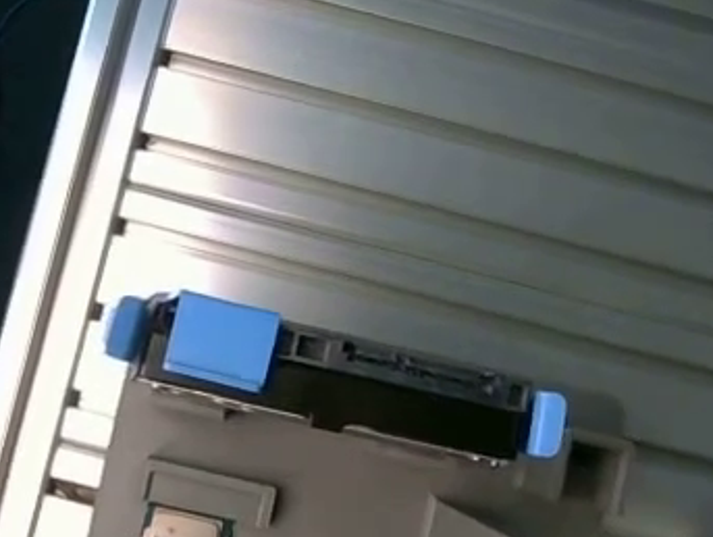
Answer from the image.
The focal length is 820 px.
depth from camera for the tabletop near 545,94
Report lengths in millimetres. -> approx. 395 millimetres
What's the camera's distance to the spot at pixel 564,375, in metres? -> approx. 0.377 metres
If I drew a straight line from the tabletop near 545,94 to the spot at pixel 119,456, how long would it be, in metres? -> approx. 0.252 metres
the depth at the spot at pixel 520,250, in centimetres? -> approx. 38.3 centimetres
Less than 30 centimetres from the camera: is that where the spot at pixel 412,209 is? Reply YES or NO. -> NO
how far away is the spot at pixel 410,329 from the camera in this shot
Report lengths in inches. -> approx. 14.6 inches
